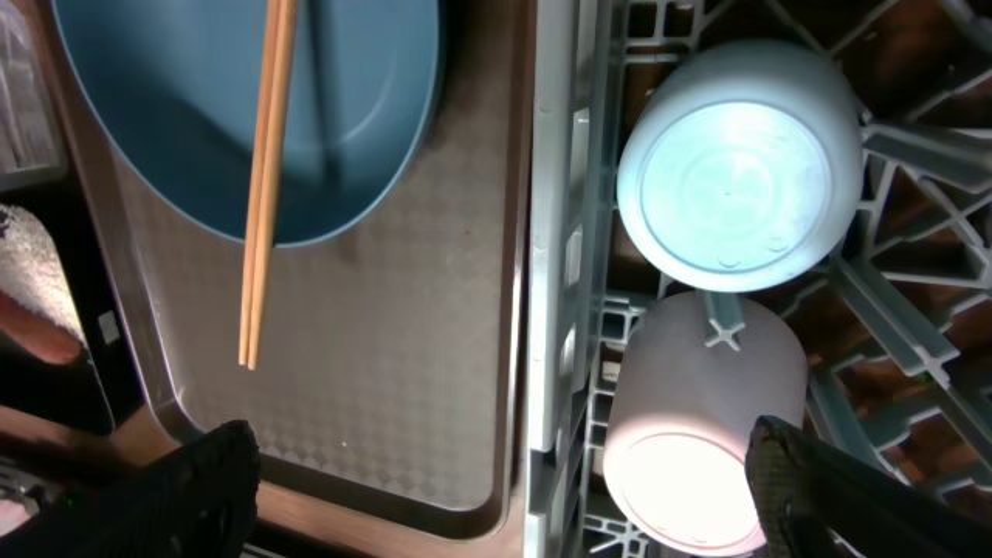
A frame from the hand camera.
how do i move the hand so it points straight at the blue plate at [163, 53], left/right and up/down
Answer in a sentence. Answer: Lining up the fingers on the blue plate means moving them 18.0cm to the left and 6.9cm up.
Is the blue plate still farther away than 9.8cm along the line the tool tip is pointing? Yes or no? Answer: Yes
